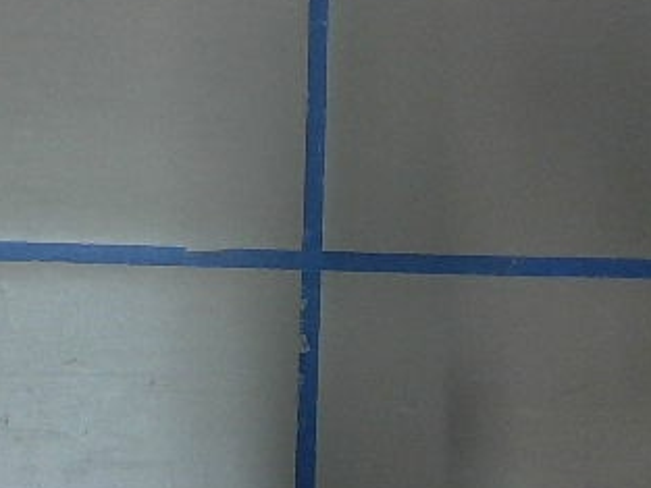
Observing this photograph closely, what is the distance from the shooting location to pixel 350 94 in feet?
1.618

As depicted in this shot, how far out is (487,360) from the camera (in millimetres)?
506

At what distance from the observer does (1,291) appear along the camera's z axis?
478mm

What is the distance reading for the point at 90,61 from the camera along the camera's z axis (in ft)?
1.570

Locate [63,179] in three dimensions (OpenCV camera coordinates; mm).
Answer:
(-133, -32, 479)

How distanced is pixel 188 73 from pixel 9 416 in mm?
197

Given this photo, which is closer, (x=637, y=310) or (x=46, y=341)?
(x=46, y=341)

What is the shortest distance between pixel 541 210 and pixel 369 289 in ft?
0.316

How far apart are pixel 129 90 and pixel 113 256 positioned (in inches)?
3.38

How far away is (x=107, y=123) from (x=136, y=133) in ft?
0.052

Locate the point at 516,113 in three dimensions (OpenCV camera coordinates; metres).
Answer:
(0.097, -0.067, 0.503)

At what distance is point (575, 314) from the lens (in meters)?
0.510

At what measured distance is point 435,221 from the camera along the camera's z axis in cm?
50.0

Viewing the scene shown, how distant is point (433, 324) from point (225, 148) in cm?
13.8

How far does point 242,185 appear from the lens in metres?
0.489

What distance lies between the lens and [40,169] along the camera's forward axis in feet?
1.568

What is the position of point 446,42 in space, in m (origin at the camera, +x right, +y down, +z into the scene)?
(0.061, -0.103, 0.497)

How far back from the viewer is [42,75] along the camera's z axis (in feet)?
1.562

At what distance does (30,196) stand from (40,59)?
0.071 meters
